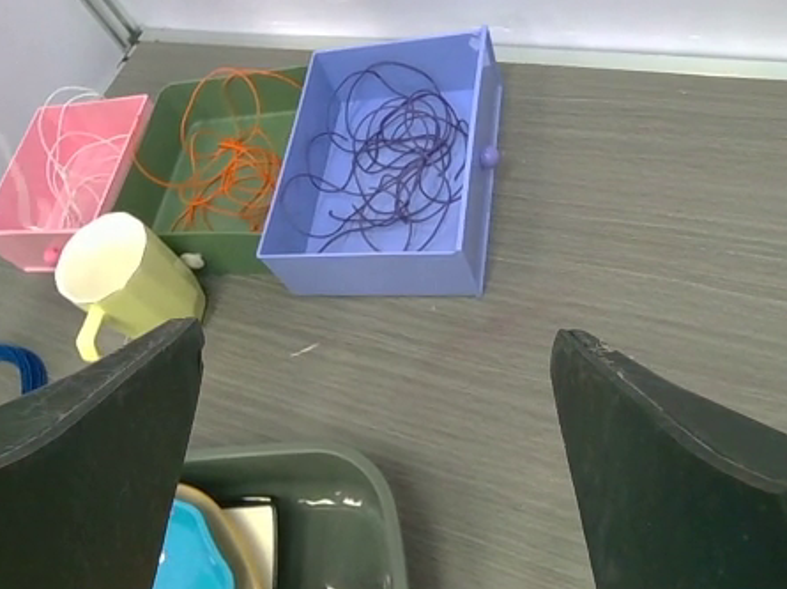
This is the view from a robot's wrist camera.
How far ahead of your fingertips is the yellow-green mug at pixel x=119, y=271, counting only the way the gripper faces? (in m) 0.257 metres
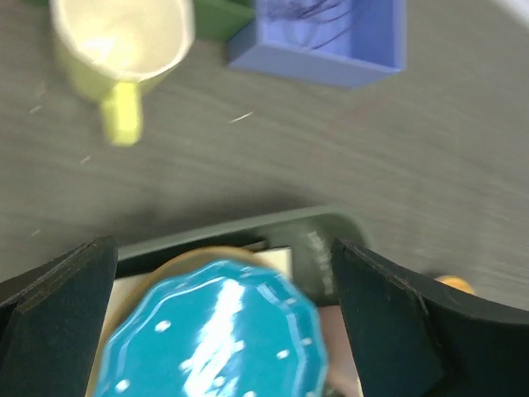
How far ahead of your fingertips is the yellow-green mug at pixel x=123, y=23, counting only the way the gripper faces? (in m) 0.185 metres
